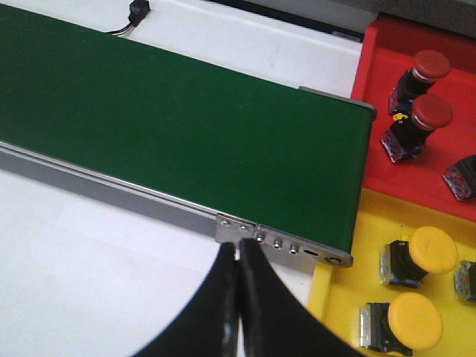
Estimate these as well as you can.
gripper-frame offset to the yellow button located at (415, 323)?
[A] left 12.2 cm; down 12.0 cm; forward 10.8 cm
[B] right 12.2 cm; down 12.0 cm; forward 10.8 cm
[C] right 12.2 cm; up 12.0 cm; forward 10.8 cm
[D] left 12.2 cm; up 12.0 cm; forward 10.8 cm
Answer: [B]
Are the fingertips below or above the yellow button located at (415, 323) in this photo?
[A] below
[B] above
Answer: [B]
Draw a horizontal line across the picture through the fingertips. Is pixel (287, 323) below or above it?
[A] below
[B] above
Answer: [A]
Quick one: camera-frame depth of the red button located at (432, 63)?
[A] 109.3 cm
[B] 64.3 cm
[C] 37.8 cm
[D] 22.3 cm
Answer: [C]
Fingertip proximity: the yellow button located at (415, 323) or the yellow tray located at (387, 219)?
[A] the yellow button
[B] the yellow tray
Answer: [A]
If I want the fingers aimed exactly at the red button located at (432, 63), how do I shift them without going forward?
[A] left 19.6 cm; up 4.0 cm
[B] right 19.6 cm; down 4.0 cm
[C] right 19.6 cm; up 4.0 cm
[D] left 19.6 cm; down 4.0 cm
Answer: [C]
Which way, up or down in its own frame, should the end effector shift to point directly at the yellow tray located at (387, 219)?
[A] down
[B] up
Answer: [A]
